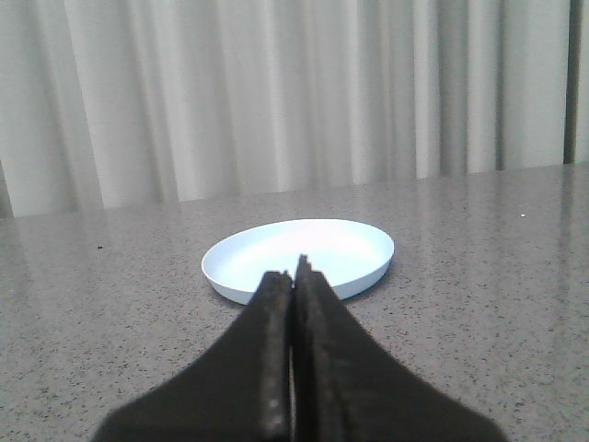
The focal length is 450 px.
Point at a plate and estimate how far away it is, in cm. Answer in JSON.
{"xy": [351, 250], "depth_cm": 46.7}
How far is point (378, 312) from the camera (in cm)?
34.7
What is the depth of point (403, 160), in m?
0.766
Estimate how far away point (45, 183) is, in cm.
76.3
